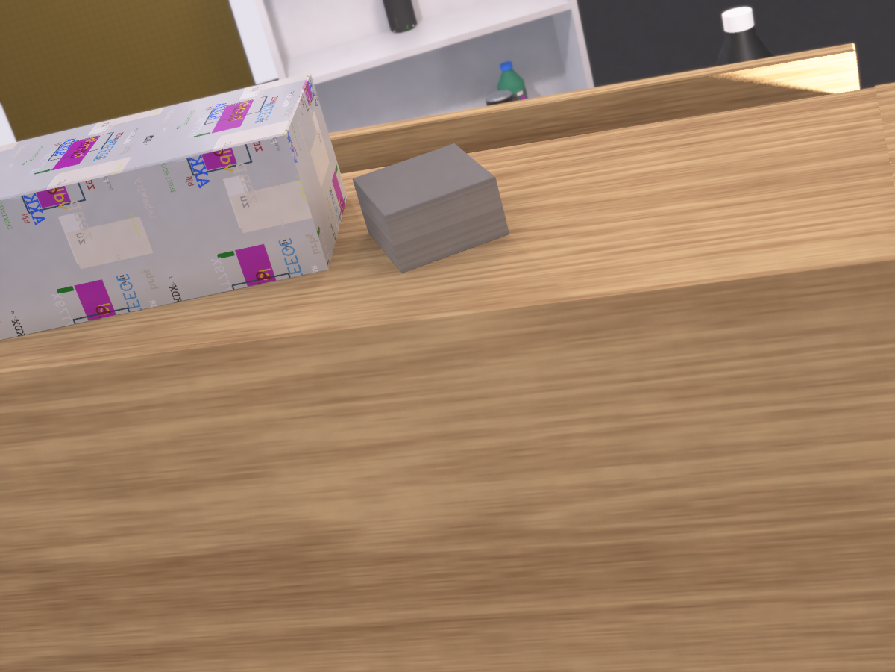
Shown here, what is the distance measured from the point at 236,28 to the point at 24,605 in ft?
8.942

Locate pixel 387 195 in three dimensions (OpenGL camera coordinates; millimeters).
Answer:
(-27, 62, -609)

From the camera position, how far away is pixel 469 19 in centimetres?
325.6

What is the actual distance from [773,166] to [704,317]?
109 mm

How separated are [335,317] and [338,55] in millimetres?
2765

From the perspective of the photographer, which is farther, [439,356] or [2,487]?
[2,487]

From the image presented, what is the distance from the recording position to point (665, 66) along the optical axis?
4605 millimetres

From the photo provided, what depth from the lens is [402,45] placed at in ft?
10.490

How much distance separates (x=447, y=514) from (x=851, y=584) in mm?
174

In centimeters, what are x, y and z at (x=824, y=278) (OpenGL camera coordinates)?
(14.1, 2.1, -51.2)

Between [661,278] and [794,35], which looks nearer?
[661,278]

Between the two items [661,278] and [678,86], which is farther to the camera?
[678,86]

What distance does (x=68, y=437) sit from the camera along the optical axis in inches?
24.58

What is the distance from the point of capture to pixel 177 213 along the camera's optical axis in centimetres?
61.3

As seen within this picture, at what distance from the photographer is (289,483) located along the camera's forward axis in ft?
2.008

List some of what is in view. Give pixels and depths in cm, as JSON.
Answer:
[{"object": "block", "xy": [431, 207], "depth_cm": 59.3}]

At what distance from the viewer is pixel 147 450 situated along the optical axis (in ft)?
2.030

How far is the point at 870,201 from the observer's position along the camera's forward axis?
0.550m
